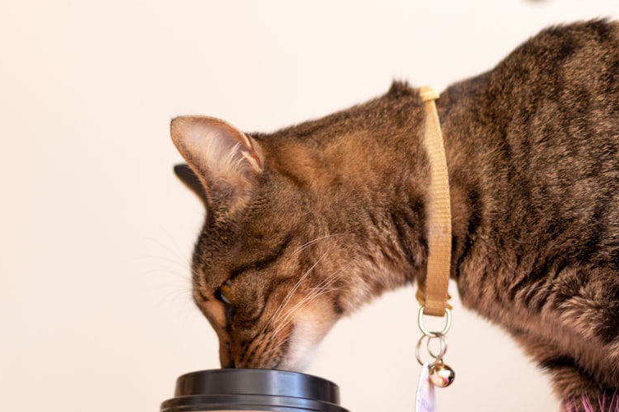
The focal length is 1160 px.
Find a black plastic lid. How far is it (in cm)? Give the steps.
Location: (256, 394)
Edge pixels: (161, 404), (338, 397)
Apparent span = √((338 − 161)² + (404 − 397)²) = 177 px
Actual span ≈ 7.5 cm
Depth = focal length × actual span ÷ apparent span = 1160 × 7.5 ÷ 177 = 49.2 cm
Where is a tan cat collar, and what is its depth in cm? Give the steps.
Location: (436, 215)
Edge pixels: (431, 88), (438, 314)
Apparent span = √((438 − 431)² + (314 − 88)²) = 226 px
Actual span ≈ 11.8 cm
Depth = focal length × actual span ÷ apparent span = 1160 × 11.8 ÷ 226 = 60.6 cm
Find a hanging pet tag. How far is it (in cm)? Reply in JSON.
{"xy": [425, 406], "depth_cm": 57.7}
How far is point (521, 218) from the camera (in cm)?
59.6
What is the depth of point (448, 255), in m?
0.603
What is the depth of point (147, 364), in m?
0.804
